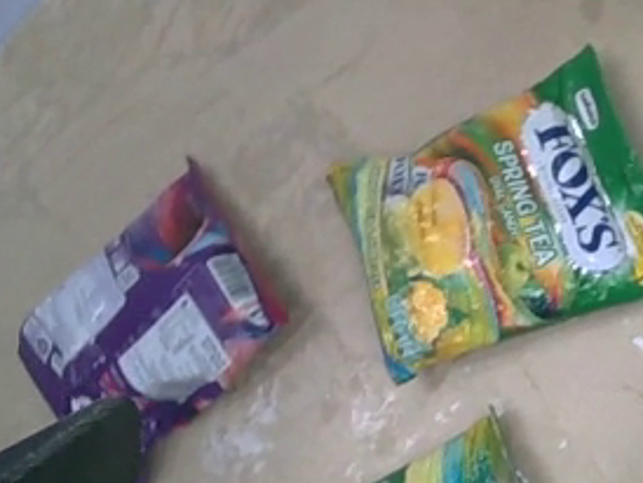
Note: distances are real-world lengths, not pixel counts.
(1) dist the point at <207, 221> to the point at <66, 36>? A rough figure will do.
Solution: ~8 in
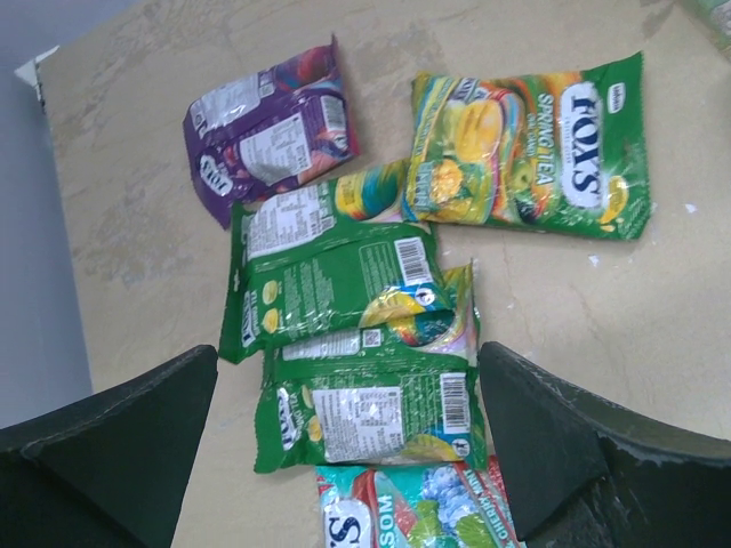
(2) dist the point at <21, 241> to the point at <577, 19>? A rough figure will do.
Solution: ~21 in
